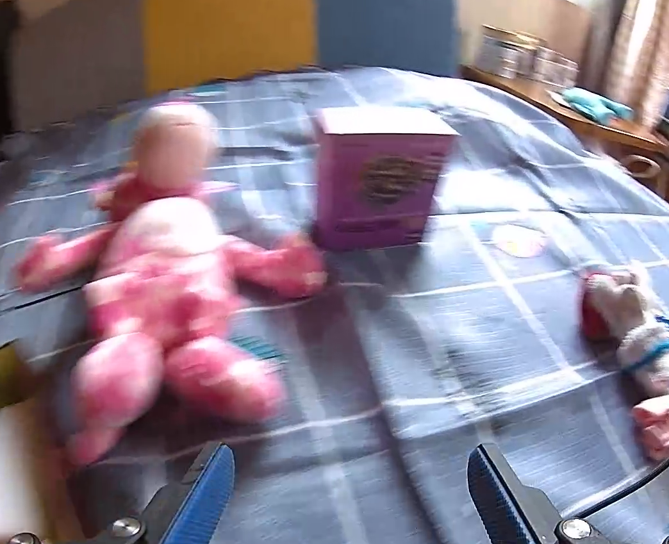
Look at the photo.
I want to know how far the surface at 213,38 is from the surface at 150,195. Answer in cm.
about 66 centimetres
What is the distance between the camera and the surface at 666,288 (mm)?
about 360 millimetres
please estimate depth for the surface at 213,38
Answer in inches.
about 29 inches
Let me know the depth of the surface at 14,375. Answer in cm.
about 21 centimetres
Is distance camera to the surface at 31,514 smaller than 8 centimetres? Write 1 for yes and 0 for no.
0
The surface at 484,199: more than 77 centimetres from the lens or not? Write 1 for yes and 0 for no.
0
